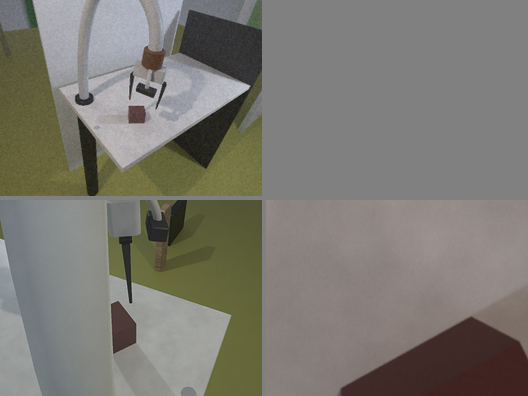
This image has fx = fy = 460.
Give me the range from the camera to the surface at [356, 357].

21.0 cm.

Give me the range from the camera to the surface at [304, 318].

20.5 cm.

Give me the range from the camera to the surface at [510, 251].

21.4 cm.

Give me the range from the camera to the surface at [374, 384].

19.1 cm.

Give me the range from the camera to the surface at [477, 284].

21.3 cm.

Give me the range from the camera to the surface at [286, 220].

19.9 cm.

